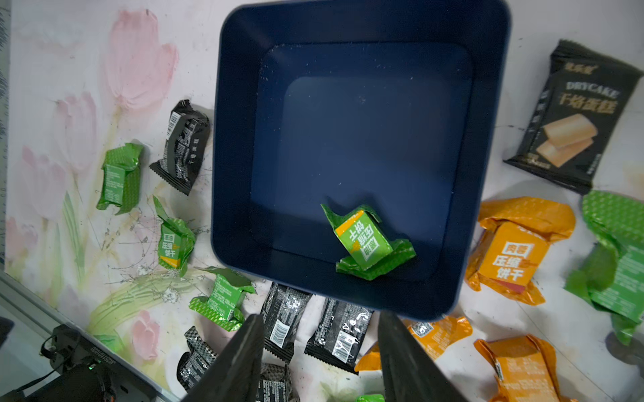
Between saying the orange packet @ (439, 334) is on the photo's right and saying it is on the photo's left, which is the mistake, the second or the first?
the second
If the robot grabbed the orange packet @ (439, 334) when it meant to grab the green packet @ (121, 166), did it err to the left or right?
right
